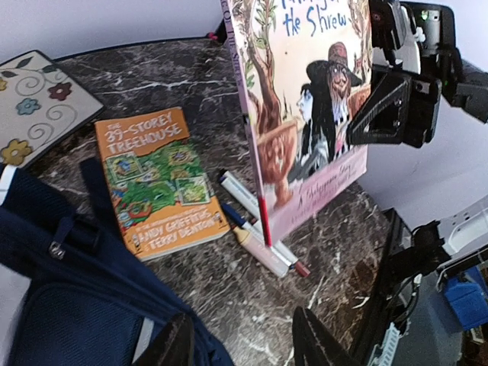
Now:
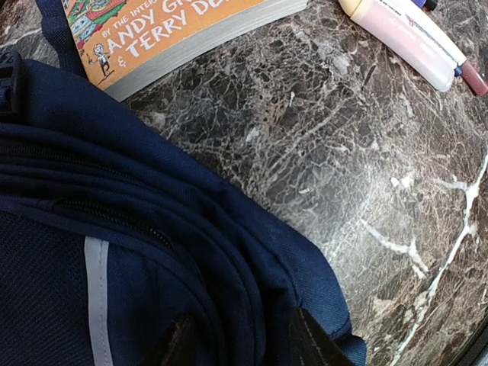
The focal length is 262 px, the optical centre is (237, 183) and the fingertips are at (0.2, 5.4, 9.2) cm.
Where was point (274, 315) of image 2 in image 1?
[212, 364]
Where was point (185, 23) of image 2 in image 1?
[175, 240]
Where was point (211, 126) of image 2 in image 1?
[175, 286]
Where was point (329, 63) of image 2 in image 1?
[228, 265]
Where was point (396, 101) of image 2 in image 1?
[256, 282]
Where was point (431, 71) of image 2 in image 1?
[275, 268]
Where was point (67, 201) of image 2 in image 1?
[134, 303]
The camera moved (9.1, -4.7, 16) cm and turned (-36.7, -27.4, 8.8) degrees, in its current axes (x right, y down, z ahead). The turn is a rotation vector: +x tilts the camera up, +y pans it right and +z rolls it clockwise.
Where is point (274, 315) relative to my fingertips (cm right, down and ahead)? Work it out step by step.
In image 1: (212, 364)
Lens distortion: too large to triangulate
Depth ≈ 10.2 cm
Right of the camera ≈ 1.6 cm
Down from the camera ≈ 5.6 cm
Offset = (right, down, depth) - fingertips = (1.6, 5.6, 10.2) - (0.2, 5.4, 9.2) = (1.4, 0.2, 1.0) cm
Is that point where the fingertips would close? maybe
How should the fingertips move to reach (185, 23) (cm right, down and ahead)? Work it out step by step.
In image 1: (175, 240)
Lens distortion: large, but it mostly cancels out here
With the camera's turn undone = (175, 240) rotated by (36.7, 27.4, -8.8) degrees = (303, 60)
Shift in x = 303 - 185 = 118 px
Pixels from centre = 303 - 237 = 66 px
Depth = (focal length * move right - pixels from centre * move ahead) / shift = (262 * 9.1 - 66 * 16) / 118 = (2384.2 - 1056) / 118 = 1328.2 / 118 = 11.3 cm
Right of the camera ≈ -2.6 cm
Down from the camera ≈ -8.1 cm
Offset = (right, down, depth) - fingertips = (-2.6, -8.1, 11.3) - (0.2, 5.4, 9.2) = (-2.8, -13.5, 2.1) cm
Is that point where the fingertips would close? no
